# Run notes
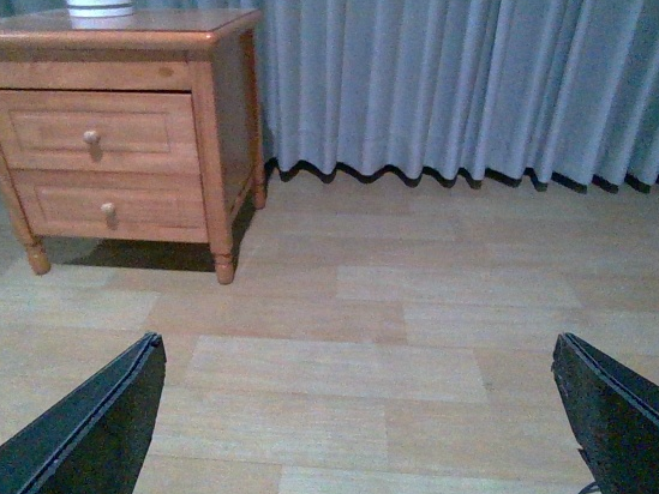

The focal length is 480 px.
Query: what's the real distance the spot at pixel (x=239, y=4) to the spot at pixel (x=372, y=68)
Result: approximately 14.2 inches
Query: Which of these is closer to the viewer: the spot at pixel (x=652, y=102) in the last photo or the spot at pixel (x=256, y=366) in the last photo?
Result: the spot at pixel (x=256, y=366) in the last photo
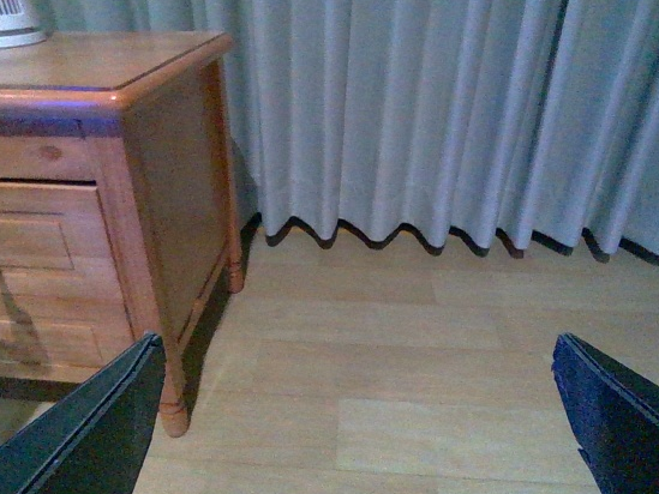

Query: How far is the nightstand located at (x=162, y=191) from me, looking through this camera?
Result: approximately 21.7 inches
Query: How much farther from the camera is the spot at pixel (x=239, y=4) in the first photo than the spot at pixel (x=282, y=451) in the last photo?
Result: 17.5 inches
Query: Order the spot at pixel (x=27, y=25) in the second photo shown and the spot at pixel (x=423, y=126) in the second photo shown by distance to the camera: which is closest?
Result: the spot at pixel (x=27, y=25) in the second photo shown
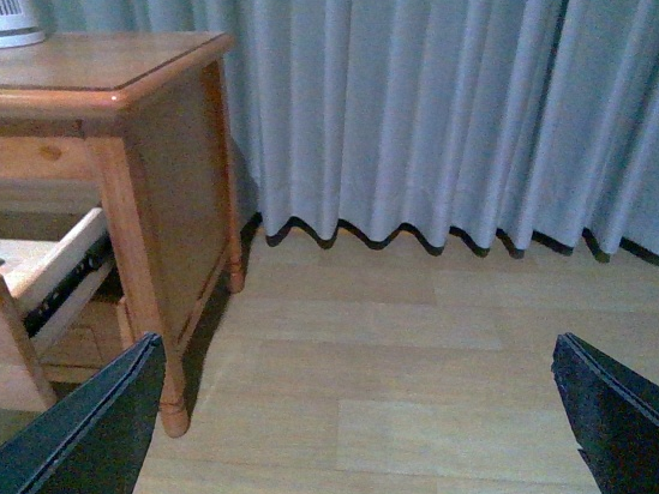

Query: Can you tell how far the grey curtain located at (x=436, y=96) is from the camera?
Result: approximately 37.7 inches
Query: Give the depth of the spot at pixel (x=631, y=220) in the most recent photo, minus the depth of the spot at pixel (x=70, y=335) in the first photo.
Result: 10.1 inches
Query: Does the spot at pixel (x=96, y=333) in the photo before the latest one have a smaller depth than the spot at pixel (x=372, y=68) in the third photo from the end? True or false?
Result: true
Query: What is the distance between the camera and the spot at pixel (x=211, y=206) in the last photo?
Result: approximately 29.9 inches
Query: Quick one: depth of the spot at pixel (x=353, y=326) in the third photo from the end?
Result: approximately 36.2 inches
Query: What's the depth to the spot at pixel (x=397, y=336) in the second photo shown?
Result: approximately 35.3 inches
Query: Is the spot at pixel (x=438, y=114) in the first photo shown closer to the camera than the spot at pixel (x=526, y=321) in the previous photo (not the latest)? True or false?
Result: false
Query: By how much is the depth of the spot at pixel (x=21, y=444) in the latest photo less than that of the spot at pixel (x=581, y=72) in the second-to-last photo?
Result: 34.1 inches
